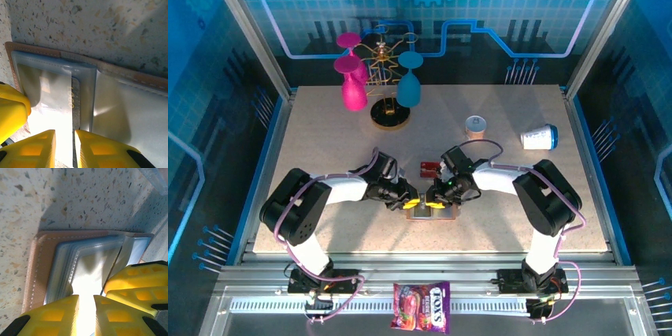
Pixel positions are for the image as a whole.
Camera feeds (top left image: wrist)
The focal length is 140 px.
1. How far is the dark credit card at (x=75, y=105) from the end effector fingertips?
0.023 m
